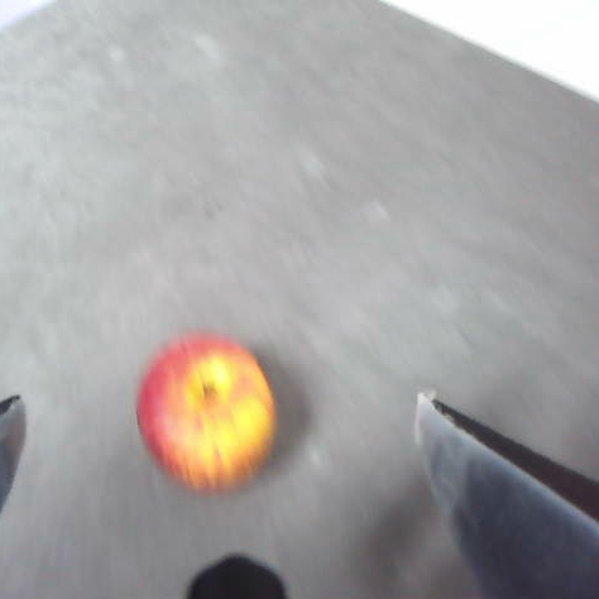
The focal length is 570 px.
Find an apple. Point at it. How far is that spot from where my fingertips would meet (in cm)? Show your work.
Where the fingertips would meet: at (228, 411), depth ≈ 13.4 cm
Apple: at (206, 403), depth ≈ 27.1 cm
Forward = object depth - fingertip depth = 27.1 - 13.4 = 13.7 cm
Right of the fingertips ≈ -1.0 cm
Down from the fingertips ≈ 2.3 cm
Straight-line distance = sqrt(forward^2 + right^2 + down^2) = sqrt(13.7^2 + (-1.0)^2 + 2.3^2) = 13.9 cm
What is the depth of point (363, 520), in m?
0.300
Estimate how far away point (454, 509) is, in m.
0.117
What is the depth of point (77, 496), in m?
0.326
